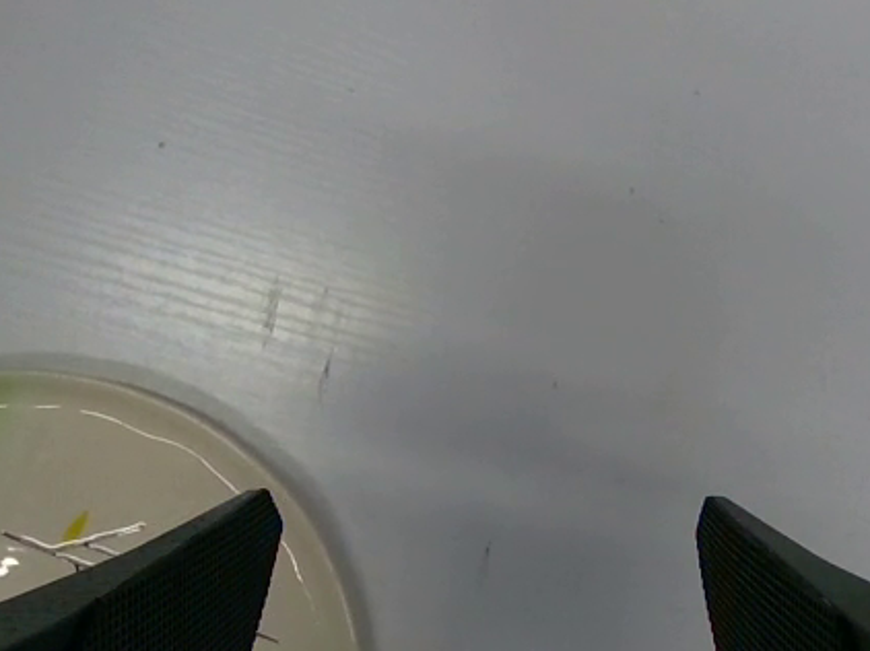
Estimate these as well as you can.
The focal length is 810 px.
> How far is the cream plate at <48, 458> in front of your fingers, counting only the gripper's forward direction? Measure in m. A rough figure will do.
That'd be 0.08m.
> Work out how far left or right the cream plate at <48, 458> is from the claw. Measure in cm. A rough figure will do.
It comes to 15cm to the left.
